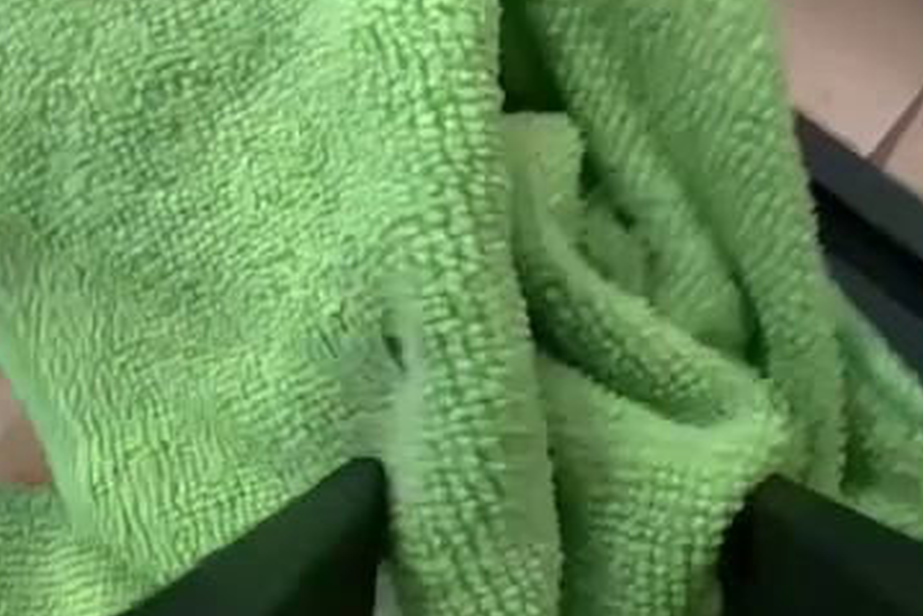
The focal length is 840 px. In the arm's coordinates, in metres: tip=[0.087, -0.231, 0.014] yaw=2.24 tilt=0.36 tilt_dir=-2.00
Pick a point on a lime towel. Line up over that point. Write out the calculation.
Lime towel: pixel (284, 220)
Where the gripper would land: (560, 488)
Error right in the picture ≈ -0.032 m
Error up in the picture ≈ 0.034 m
Picture right, in the arm's axes = (cos(yaw), sin(yaw)) = (cos(2.24), sin(2.24)) = (-0.620, 0.784)
Picture up, in the arm's axes = (-sin(yaw), cos(yaw)) = (-0.784, -0.620)
Move = error right × picture right + error up × picture up = -0.032 × (-0.620, 0.784) + 0.034 × (-0.784, -0.620) = (-0.007, -0.046) m
Goal = tip + move = (0.087, -0.231) + (-0.007, -0.046) = (0.080, -0.277) m
Distance to move = √((-0.007)² + (-0.046)²) = 0.047 m
Lined up already (within 0.02 m)? 0.047 ≥ 0.02, so no
